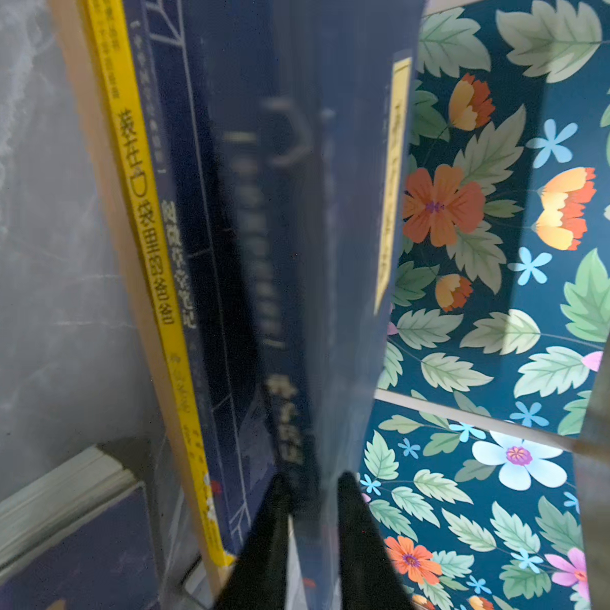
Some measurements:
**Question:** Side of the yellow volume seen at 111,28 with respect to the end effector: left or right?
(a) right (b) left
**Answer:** (b)

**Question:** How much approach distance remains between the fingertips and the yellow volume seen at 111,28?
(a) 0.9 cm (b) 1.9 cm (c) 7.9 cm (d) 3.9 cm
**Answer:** (d)

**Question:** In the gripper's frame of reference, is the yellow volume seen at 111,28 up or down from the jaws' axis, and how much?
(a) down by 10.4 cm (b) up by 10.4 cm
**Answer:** (b)

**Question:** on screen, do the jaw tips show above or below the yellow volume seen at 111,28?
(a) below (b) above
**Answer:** (a)

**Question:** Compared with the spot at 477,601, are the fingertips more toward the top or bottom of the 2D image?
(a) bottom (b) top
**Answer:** (b)

